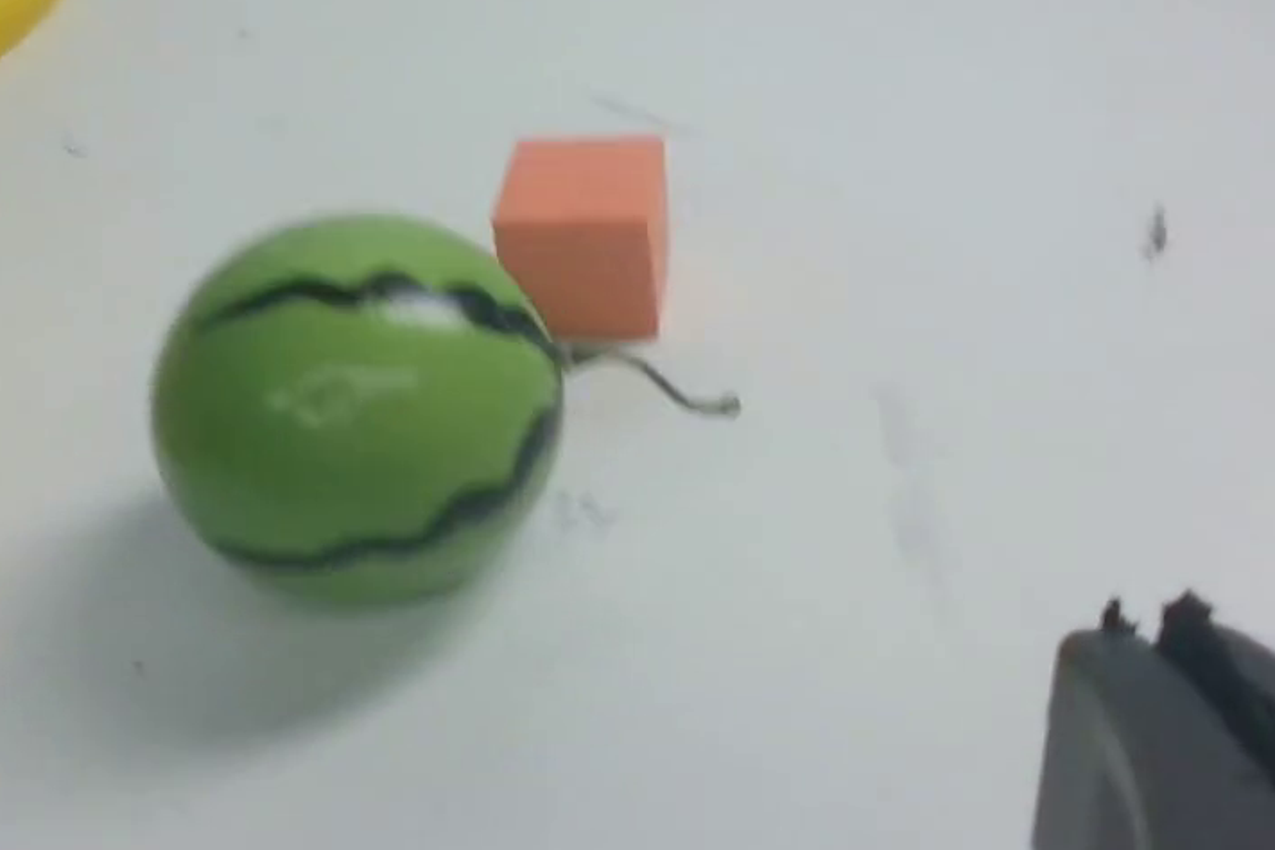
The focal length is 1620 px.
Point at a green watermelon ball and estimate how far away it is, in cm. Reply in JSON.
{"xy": [359, 370], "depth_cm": 27.0}
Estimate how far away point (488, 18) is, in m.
0.496
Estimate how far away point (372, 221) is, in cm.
29.1
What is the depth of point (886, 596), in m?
0.300
